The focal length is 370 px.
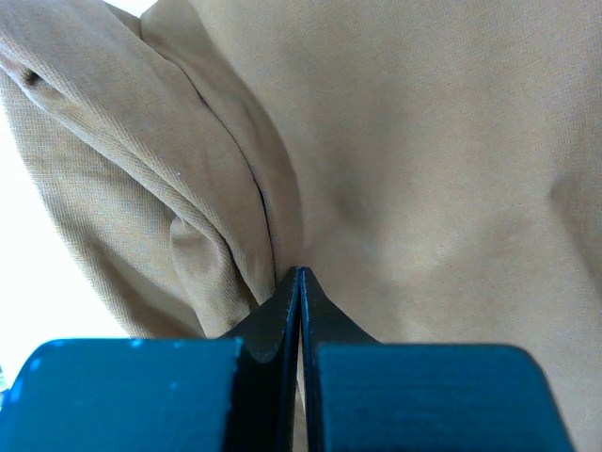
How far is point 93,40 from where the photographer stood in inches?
4.13

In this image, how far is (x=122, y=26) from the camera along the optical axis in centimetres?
11.4

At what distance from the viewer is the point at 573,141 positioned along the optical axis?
120 millimetres

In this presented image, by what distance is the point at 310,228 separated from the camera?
0.15 meters

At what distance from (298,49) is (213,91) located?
34mm

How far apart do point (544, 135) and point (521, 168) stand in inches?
0.49

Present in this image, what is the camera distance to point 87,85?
0.10 m

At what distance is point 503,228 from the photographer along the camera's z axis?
0.14m

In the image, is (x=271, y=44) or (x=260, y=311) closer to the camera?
(x=260, y=311)

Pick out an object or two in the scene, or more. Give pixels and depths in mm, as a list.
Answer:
- brown trousers (423,141): 133 mm

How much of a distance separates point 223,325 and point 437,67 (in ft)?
0.41

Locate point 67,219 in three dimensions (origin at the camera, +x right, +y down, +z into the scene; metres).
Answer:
(-0.084, -0.003, 0.129)

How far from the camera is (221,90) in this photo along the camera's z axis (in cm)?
13.5

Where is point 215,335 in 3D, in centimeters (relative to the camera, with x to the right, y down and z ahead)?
(-3.8, 4.5, 15.5)

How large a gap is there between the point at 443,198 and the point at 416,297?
4.1 centimetres

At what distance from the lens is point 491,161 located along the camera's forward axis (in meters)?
0.13

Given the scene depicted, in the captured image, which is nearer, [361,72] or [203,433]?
[203,433]

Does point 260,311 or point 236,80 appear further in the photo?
point 236,80
